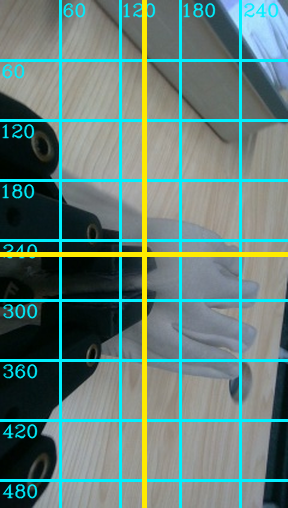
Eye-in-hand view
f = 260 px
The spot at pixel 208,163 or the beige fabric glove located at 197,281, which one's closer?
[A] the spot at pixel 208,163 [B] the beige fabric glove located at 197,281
B
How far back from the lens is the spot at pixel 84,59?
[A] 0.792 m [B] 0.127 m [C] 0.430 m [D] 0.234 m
D
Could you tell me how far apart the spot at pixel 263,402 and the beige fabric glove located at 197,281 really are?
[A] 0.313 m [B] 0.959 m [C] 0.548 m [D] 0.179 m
A
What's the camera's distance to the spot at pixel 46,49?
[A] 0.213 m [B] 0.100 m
A
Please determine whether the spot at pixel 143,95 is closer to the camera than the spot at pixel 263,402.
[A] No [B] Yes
B
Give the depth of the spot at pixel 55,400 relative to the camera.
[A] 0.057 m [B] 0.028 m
A
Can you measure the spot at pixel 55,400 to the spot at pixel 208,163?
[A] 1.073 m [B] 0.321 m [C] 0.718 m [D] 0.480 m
B
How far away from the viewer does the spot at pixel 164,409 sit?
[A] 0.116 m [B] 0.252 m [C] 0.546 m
B
